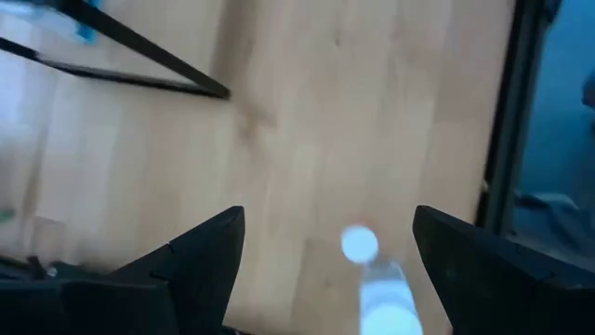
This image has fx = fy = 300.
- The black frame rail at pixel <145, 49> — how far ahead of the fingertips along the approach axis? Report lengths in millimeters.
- ~107mm
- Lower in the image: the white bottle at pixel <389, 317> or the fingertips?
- the white bottle at pixel <389, 317>
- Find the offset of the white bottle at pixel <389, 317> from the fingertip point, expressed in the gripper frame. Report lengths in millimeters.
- right: 47mm, down: 100mm, forward: 53mm
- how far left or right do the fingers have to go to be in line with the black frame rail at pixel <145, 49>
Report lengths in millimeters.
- left: 109mm
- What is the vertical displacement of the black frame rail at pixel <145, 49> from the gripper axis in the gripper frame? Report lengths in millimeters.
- up: 63mm
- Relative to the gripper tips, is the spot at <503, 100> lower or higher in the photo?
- higher
